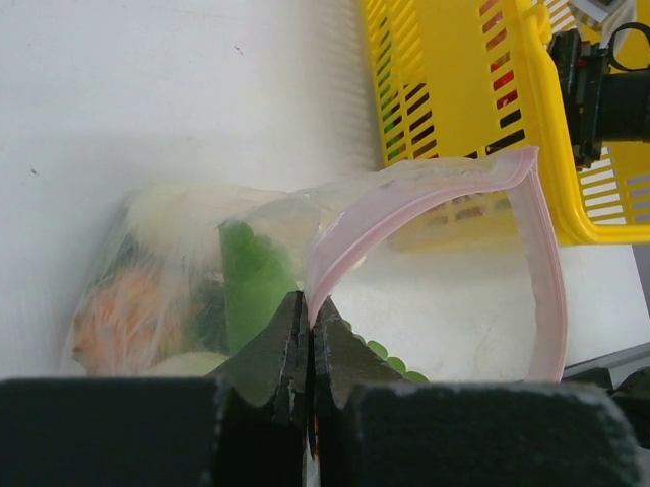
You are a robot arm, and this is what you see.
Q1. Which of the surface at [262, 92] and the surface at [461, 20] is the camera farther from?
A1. the surface at [262, 92]

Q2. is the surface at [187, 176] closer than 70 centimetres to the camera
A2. yes

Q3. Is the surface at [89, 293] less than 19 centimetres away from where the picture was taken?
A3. no

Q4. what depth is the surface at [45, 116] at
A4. 38.4 centimetres

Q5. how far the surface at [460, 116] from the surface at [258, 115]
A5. 21.1 centimetres

